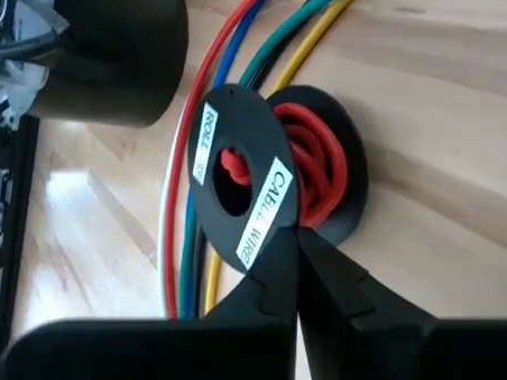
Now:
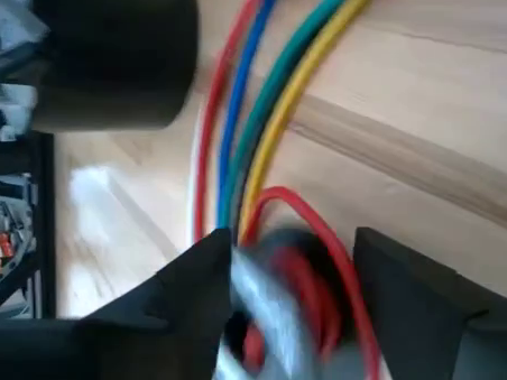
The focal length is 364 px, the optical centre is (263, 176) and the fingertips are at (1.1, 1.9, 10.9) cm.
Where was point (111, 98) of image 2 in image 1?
[109, 90]
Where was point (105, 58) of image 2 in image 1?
[108, 56]
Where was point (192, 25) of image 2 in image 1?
[181, 39]
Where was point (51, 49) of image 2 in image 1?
[69, 41]
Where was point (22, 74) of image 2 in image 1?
[43, 57]
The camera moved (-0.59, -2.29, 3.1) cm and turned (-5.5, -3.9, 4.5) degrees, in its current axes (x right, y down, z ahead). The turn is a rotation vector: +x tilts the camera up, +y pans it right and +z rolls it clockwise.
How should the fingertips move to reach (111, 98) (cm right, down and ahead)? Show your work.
Match in image 1: (109, 90)
Lens distortion: small
Corrected for the turn = (109, 90) rotated by (5.5, 3.9, -4.5) degrees = (126, 67)
Disparity in y = 67 - 98 = -31 px
Pixels from centre = 67 - 176 = -109 px
Depth = (focal length * move down - pixels from centre * move ahead) / disparity = (364 * (-2.29) - (-109) * 3.1) / (-31) = (-833.56 - (-337.9)) / (-31) = -495.66 / (-31) = 16.0 cm
Right of the camera = (x - centre x) * depth / focal length = (111 - 263) * 16.0 / 364 = -6.7 cm
Down from the camera = (y - centre y) * depth / focal length = (98 - 176) * 16.0 / 364 = -3.4 cm
Offset = (right, down, depth) - fingertips = (-6.7, -3.4, 16.0) - (1.1, 1.9, 10.9) = (-7.8, -5.3, 5.1) cm
Would the fingertips close on that exact spot? no
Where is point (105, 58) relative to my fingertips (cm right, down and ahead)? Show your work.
Match in image 1: (108, 56)
Lens distortion: small
Corrected for the turn = (108, 56) rotated by (5.5, 3.9, -4.5) degrees = (121, 32)
Disparity in y = 32 - 58 = -26 px
Pixels from centre = 32 - 176 = -144 px
Depth = (focal length * move down - pixels from centre * move ahead) / disparity = (364 * (-2.29) - (-144) * 3.1) / (-26) = (-833.56 - (-446.4)) / (-26) = -387.16 / (-26) = 14.9 cm
Right of the camera = (x - centre x) * depth / focal length = (105 - 263) * 14.9 / 364 = -6.5 cm
Down from the camera = (y - centre y) * depth / focal length = (58 - 176) * 14.9 / 364 = -4.8 cm
Offset = (right, down, depth) - fingertips = (-6.5, -4.8, 14.9) - (1.1, 1.9, 10.9) = (-7.6, -6.7, 4.0) cm
Would the fingertips close on that exact spot? no
